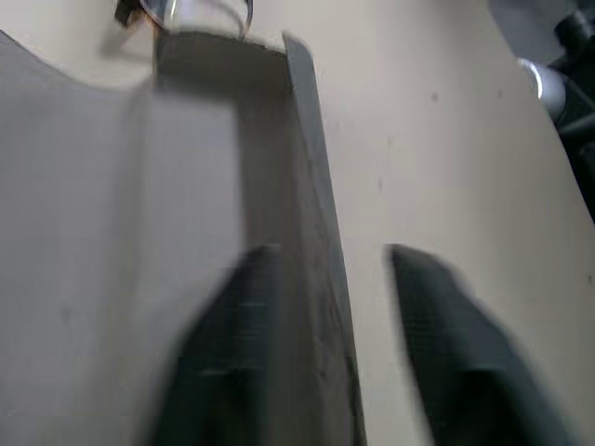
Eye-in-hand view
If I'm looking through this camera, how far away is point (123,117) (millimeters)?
137 millimeters
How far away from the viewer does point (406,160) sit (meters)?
0.155 meters
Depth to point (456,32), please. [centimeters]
19.9 centimeters
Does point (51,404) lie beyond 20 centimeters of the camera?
no
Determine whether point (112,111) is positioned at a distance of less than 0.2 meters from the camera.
yes
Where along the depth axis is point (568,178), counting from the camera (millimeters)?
171 millimeters
